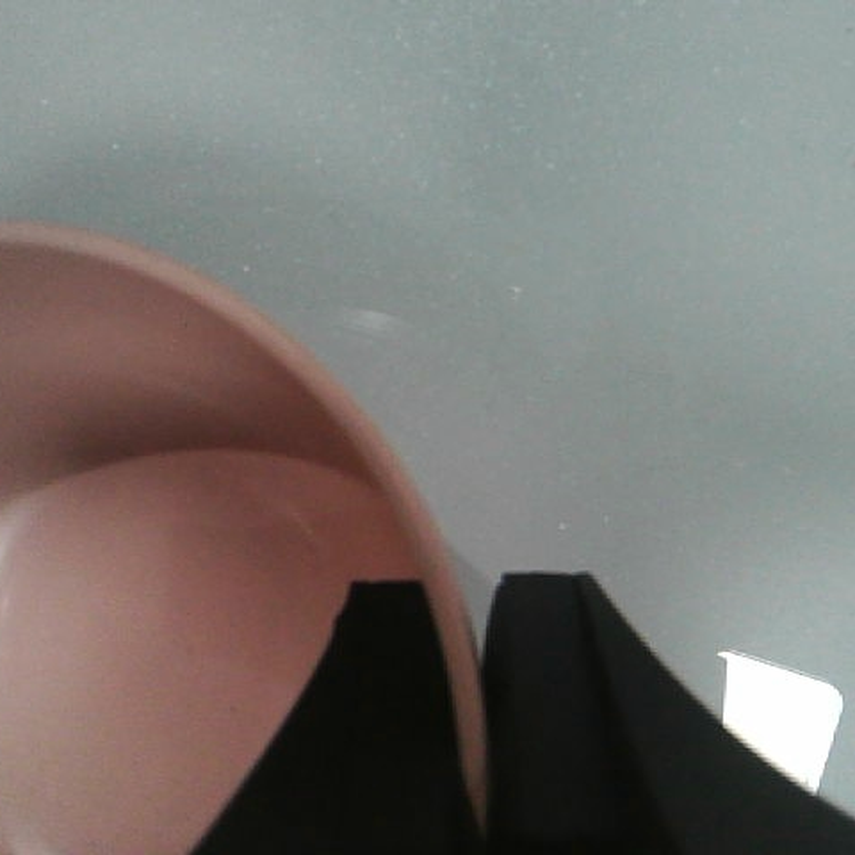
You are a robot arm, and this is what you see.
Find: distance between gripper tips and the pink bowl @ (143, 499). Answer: 6.5 cm.
